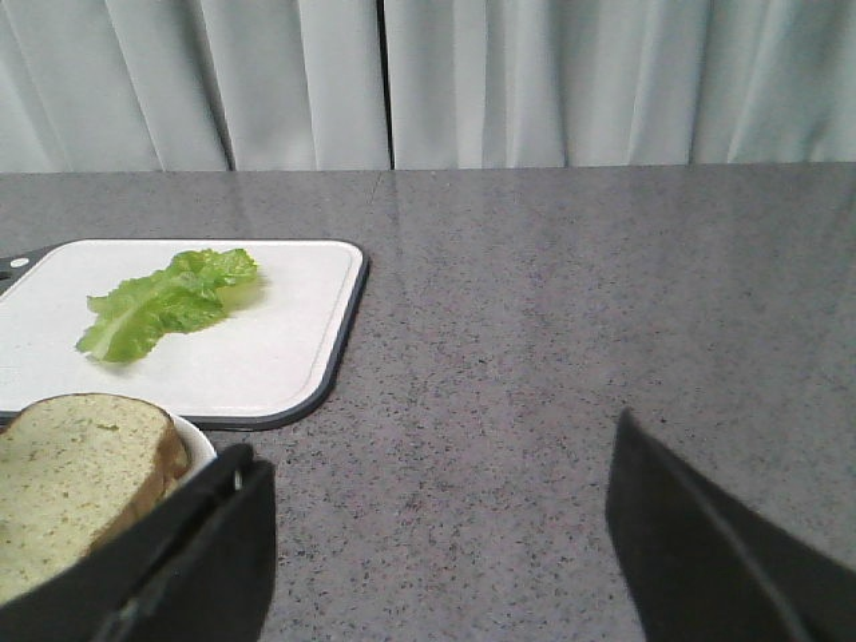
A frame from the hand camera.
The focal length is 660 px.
fingers to the cutting board at [257, 371] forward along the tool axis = 32 centimetres
fingers to the bread at [90, 462] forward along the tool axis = 20 centimetres
lateral correction for the cutting board at [257, 371] = left
side shift to align with the bread at [90, 462] = left 18 centimetres
